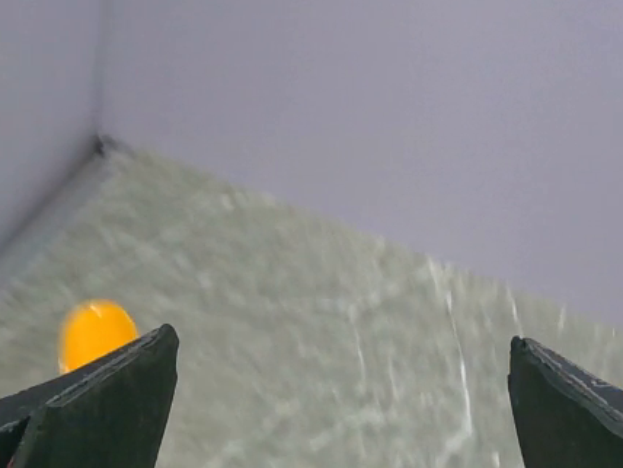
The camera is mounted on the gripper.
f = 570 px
Q1. Depth check: is point column 612, row 199 in front of point column 278, row 369 from the camera's point of view? (yes/no)
A1. no

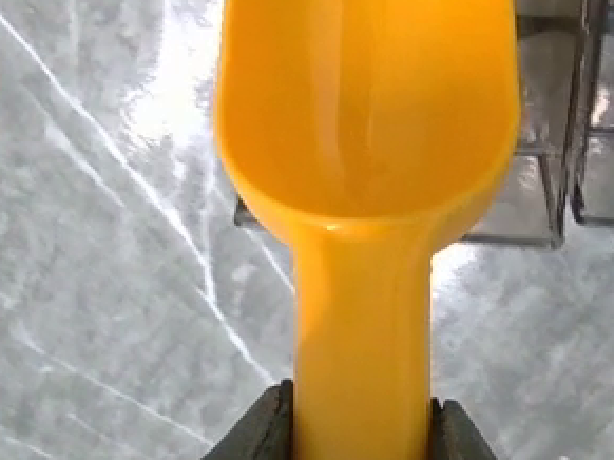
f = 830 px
Q2. Depth check: is point column 233, row 374 in front of point column 562, row 3 from the camera's point of view? (yes/no)
A2. no

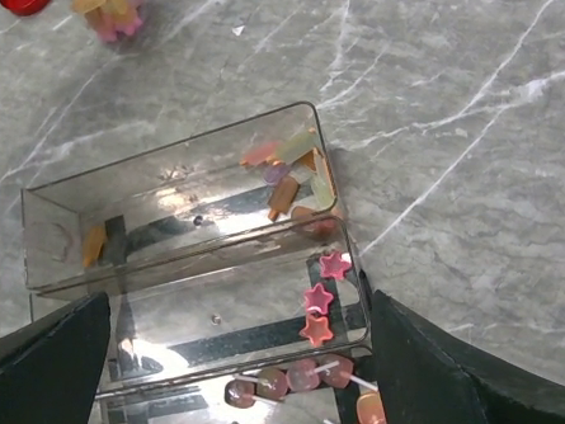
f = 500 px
Q3. Depth check: is point column 465, row 145 in front of point column 211, row 107 from the camera's point of view? (yes/no)
A3. yes

